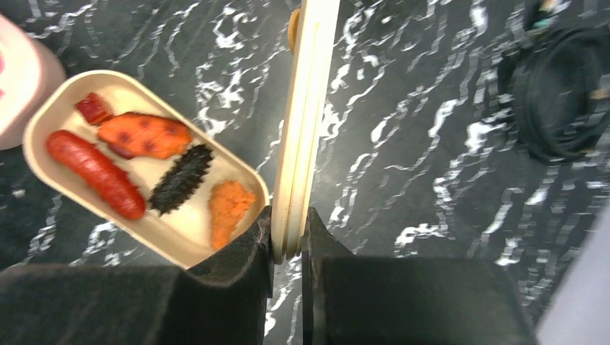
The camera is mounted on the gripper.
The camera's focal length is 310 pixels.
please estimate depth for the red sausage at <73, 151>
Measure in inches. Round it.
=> about 10 in
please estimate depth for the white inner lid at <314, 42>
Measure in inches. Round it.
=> about 4 in
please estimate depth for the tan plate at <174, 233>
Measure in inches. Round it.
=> about 11 in
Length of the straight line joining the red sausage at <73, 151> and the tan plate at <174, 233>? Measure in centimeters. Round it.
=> about 11 cm
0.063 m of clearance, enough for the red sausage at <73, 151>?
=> yes
